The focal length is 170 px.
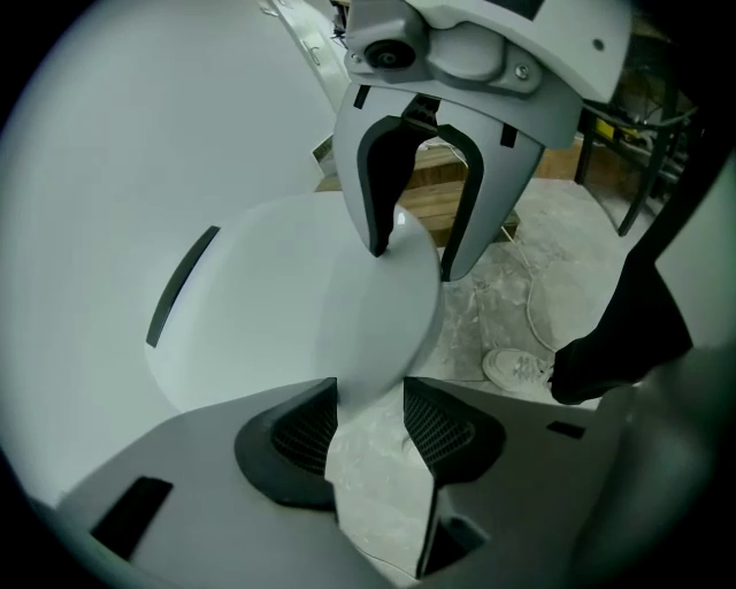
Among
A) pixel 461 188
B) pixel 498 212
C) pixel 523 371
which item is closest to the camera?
pixel 498 212

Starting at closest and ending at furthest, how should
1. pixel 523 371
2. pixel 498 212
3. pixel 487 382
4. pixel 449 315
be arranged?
1. pixel 498 212
2. pixel 523 371
3. pixel 487 382
4. pixel 449 315

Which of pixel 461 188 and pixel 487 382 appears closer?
pixel 487 382

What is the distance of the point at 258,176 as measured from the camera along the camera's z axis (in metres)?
0.659

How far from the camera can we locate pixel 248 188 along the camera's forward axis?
0.623 m

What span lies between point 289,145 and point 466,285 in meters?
1.226

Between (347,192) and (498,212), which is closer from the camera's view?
(498,212)

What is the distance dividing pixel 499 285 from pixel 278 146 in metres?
1.278

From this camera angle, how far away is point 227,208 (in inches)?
21.28

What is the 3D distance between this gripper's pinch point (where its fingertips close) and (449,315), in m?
0.527

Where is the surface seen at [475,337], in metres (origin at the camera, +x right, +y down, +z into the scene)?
(0.345, 0.148, 0.500)

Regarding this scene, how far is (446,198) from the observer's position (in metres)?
0.685

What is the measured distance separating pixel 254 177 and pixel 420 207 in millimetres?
788

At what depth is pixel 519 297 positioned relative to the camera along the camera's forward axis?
493mm

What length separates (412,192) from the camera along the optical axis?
0.795 metres

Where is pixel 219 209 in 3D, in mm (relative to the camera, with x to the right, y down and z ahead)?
(-576, -317, 509)

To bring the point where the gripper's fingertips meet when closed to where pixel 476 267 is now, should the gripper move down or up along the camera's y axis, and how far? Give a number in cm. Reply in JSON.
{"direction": "up", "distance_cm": 14.7}

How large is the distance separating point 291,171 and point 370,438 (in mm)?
1326

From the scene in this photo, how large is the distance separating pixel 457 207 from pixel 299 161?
97.3 centimetres

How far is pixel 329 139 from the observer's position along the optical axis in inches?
46.59

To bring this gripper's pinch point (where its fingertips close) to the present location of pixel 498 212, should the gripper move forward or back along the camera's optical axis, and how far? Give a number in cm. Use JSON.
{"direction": "back", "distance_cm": 4.1}

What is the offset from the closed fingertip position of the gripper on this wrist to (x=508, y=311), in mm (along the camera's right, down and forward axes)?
(464, 12, 380)

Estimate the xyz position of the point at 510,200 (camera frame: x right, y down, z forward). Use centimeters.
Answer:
(6.8, -4.4, 6.4)

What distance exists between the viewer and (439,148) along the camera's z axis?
74.7cm

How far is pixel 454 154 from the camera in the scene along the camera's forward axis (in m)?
0.676

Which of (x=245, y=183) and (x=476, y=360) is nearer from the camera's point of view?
(x=476, y=360)

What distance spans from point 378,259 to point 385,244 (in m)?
0.013
